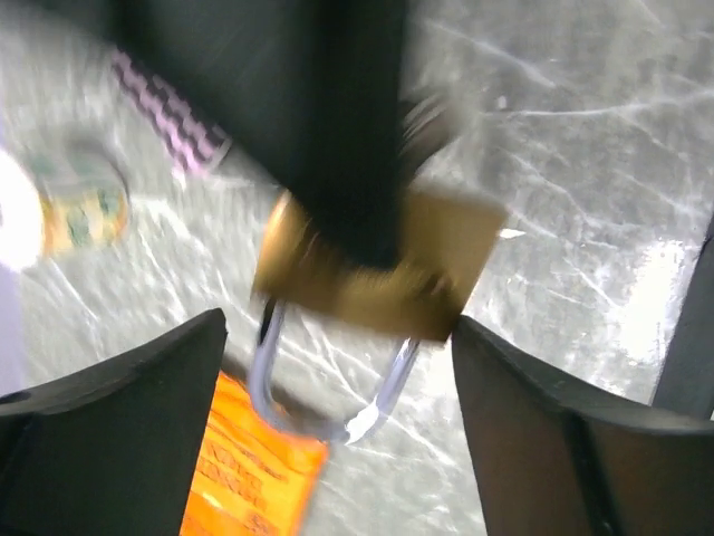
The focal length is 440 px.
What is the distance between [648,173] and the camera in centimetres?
26.7

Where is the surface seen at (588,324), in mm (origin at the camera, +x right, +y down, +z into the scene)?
(160, 37, 298)

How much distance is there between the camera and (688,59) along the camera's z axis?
0.817 feet

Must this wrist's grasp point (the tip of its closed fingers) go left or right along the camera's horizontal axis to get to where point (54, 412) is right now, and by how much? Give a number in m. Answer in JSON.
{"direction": "left", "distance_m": 0.040}

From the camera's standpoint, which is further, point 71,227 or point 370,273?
point 71,227

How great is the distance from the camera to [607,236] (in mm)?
283

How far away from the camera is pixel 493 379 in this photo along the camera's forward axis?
0.105 m

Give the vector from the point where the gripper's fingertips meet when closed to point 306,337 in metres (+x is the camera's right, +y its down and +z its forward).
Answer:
(-0.039, 0.043, 0.246)

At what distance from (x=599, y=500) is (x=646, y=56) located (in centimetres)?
28.7

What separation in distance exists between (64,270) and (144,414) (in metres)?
0.526

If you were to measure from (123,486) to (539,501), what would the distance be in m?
0.080

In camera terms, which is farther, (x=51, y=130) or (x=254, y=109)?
(x=51, y=130)

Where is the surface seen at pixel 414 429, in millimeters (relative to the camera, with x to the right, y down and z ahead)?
(50, 134, 369)

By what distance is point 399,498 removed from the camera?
0.388 meters

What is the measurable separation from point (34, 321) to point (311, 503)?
43.5 centimetres

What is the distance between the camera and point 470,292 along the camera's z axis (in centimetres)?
13.7

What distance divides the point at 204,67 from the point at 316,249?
55 mm

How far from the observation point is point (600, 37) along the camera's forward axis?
0.264 m

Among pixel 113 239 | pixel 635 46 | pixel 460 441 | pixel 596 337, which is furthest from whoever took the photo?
pixel 113 239

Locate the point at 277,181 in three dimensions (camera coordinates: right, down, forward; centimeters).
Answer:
(-1.8, -2.1, 10.3)

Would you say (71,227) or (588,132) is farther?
(71,227)

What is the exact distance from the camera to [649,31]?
254mm

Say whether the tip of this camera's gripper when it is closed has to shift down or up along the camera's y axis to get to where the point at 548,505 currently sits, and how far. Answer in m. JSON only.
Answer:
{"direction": "down", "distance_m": 0.023}

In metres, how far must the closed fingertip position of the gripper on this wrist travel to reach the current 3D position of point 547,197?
0.208

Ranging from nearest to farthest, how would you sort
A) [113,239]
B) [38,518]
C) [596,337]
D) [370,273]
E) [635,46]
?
1. [38,518]
2. [370,273]
3. [635,46]
4. [596,337]
5. [113,239]

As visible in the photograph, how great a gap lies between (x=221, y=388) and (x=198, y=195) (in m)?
0.187

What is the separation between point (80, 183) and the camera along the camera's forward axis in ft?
1.334
